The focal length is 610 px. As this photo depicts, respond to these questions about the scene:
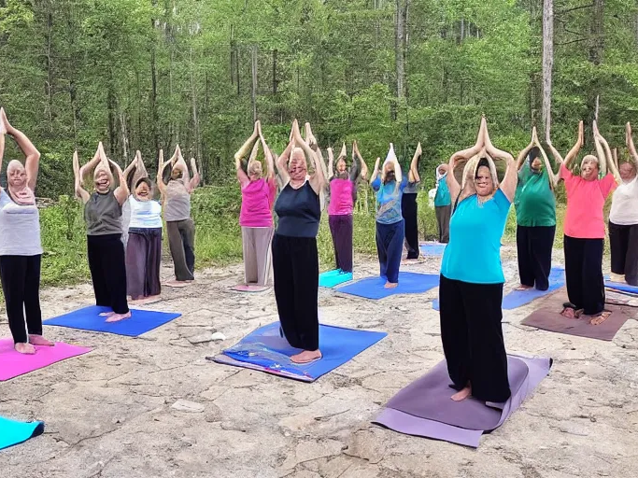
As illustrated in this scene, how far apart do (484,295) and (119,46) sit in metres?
16.3

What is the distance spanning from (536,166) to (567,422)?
4000mm

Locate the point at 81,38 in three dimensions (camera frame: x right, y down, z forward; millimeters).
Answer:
(-6482, -5474, 16587)

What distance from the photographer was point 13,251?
5.09 m

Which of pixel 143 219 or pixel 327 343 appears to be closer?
pixel 327 343

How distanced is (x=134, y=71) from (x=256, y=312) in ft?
48.5

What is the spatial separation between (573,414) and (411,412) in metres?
1.07

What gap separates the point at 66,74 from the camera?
55.2 ft

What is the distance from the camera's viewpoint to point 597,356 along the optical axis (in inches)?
206

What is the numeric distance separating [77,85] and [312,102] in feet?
24.2

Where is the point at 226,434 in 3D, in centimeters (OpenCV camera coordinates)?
(-58, 123, 381)

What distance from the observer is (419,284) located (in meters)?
8.46

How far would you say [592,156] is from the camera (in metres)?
6.07

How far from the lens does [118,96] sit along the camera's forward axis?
1802 cm

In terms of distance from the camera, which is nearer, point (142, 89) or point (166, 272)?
point (166, 272)

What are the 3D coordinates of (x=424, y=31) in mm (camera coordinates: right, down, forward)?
(3929, -7734, 22483)

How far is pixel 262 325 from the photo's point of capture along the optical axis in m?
6.44

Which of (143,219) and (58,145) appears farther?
(58,145)

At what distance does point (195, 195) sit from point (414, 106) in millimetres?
9700

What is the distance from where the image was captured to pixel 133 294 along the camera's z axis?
7.65 m

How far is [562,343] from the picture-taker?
5645 millimetres

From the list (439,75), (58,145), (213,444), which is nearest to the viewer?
(213,444)

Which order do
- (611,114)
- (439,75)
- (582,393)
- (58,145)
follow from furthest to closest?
(439,75) → (611,114) → (58,145) → (582,393)
